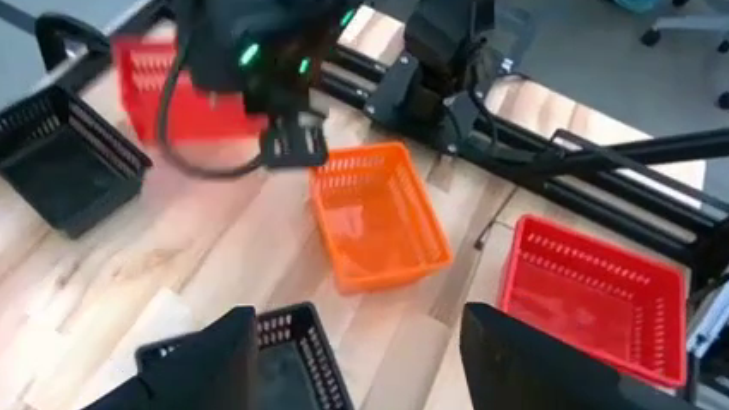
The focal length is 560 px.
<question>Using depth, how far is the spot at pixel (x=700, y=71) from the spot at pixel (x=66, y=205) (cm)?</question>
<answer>252.3</answer>
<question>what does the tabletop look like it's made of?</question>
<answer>light wood or a wood-look surface</answer>
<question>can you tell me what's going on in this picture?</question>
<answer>a robot's wrist camera looks down at a work table with several colored baskets on it, with a dark robot arm and black metal rails nearby.</answer>
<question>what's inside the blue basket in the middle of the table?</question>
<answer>the basket in the middle is orange, not blue, and it looks empty.</answer>
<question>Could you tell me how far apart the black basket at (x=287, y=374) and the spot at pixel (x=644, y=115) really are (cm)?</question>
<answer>203.6</answer>
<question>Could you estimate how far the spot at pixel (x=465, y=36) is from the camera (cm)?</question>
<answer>56.6</answer>
